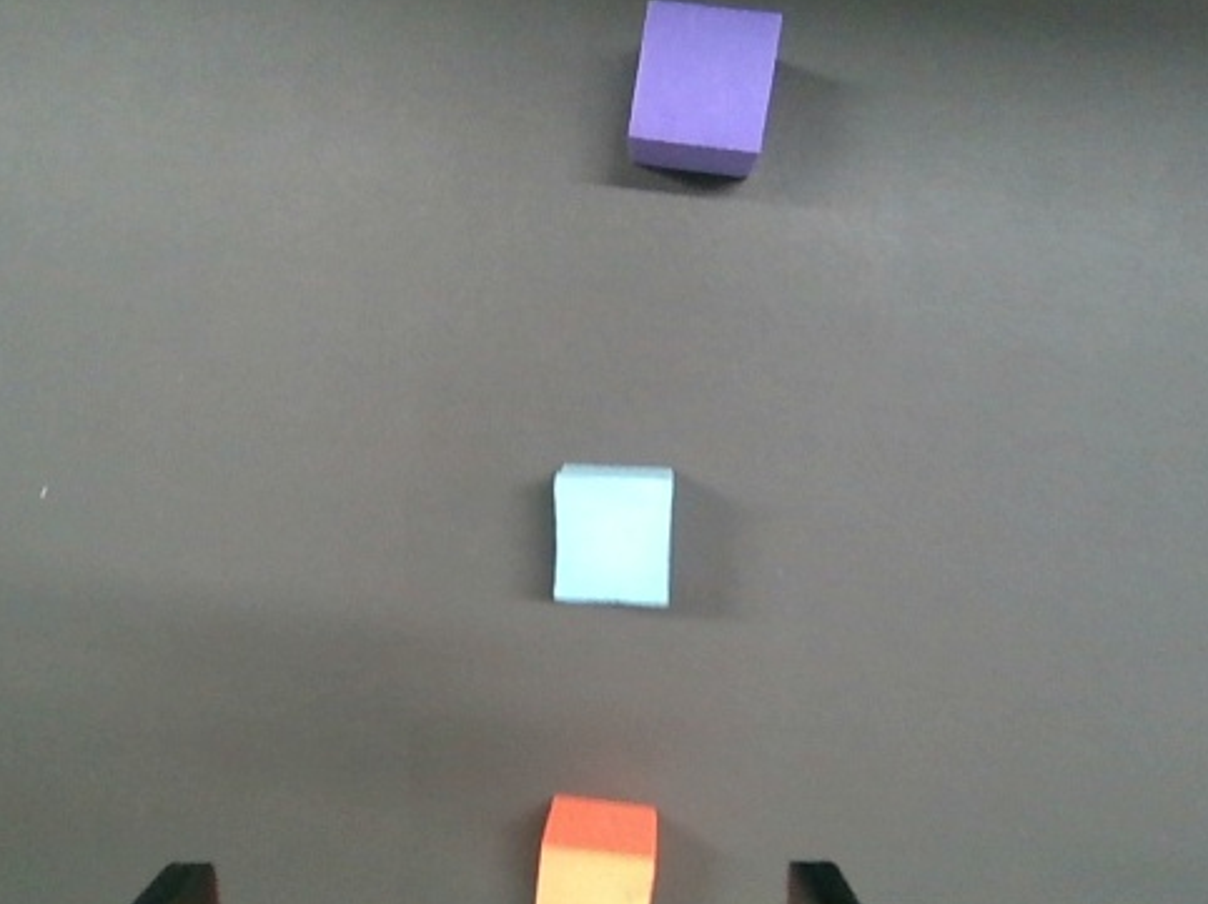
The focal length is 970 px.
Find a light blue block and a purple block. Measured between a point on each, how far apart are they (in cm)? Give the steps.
Light blue block: pixel (610, 512), depth ≈ 49.3 cm
Purple block: pixel (705, 73), depth ≈ 45.0 cm
Difference across the image ≈ 20.7 cm
Depth difference = 49.3 − 45.0 = 4.3 cm
Total distance = √(difference across the image² + depth difference²) = √(20.7² + 4.3²) = 21.1 cm
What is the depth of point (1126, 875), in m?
0.548
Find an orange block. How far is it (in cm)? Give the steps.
Position in the image: (600, 845)
Edge pixels: (538, 875), (653, 888)
Apparent size = √((653 − 538)² + (888 − 875)²) = 116 px
Actual size ≈ 6.4 cm
Depth = focal length × actual size ÷ apparent size = 970 × 6.4 ÷ 116 = 53.5 cm
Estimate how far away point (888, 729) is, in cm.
54.7
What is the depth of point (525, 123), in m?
0.506
